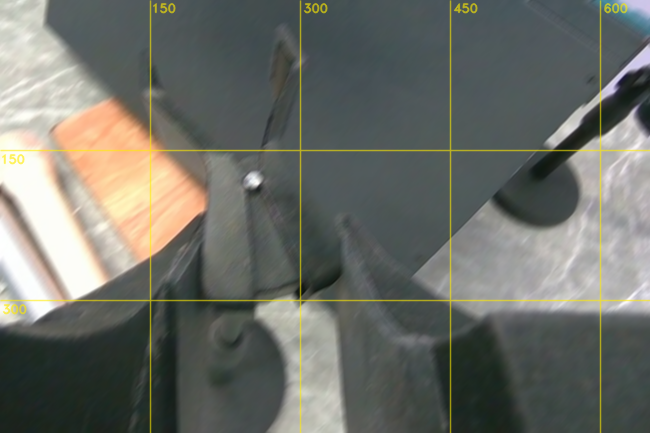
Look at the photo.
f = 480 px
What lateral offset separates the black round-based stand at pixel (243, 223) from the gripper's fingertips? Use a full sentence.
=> The side offset from the fingertips to the black round-based stand at pixel (243, 223) works out to 0.3 in to the left.
